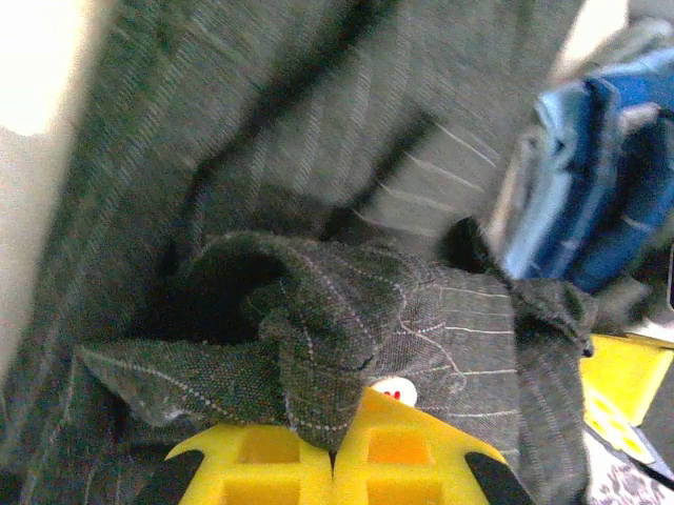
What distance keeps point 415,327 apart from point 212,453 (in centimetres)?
5.3

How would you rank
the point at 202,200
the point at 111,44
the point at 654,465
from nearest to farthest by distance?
the point at 111,44 < the point at 202,200 < the point at 654,465

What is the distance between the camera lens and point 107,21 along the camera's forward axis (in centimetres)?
8.7

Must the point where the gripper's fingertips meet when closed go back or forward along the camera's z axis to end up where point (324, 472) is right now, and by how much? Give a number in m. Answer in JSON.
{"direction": "back", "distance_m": 0.034}

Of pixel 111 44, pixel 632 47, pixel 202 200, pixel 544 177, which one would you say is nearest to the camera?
pixel 111 44

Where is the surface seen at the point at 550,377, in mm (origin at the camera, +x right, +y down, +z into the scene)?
(86, 47, 160)

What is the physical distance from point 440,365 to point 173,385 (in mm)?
67

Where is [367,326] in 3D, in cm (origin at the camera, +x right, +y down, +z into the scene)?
(0.6, 1.2, 6.9)

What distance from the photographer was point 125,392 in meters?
0.075

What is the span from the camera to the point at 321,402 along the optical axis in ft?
0.212

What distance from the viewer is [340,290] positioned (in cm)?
7.1

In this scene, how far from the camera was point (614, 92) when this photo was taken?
0.244 metres

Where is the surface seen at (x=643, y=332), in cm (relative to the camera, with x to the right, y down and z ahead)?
(21.1, 5.2, 27.6)

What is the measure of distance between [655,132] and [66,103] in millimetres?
295

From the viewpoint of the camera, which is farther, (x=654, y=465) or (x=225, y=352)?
(x=654, y=465)

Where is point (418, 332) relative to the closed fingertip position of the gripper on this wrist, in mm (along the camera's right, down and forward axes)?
(20, -16, 5)

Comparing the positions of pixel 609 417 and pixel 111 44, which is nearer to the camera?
pixel 111 44

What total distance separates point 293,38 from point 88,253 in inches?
3.08

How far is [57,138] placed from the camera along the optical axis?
0.291 feet

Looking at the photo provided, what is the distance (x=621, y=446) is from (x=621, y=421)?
3.0cm

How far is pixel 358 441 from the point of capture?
2.62 inches

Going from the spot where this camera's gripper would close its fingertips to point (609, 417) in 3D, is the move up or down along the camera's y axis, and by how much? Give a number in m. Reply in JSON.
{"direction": "down", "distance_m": 0.037}

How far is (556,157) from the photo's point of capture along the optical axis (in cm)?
27.7

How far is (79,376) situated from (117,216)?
1.40 inches

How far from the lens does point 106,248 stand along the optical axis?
3.77 inches

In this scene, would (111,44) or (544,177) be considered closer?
(111,44)

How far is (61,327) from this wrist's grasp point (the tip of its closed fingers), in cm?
6.5
